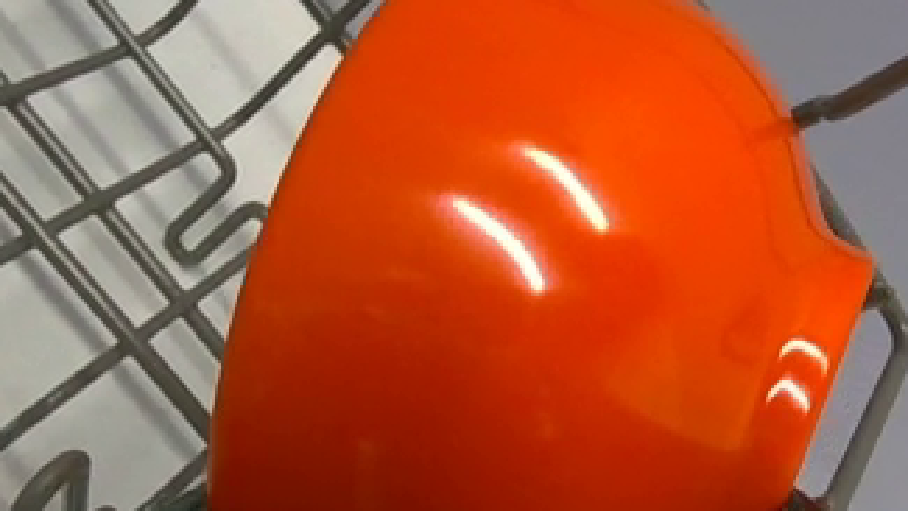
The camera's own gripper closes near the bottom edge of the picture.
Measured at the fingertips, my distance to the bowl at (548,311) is 5 cm.
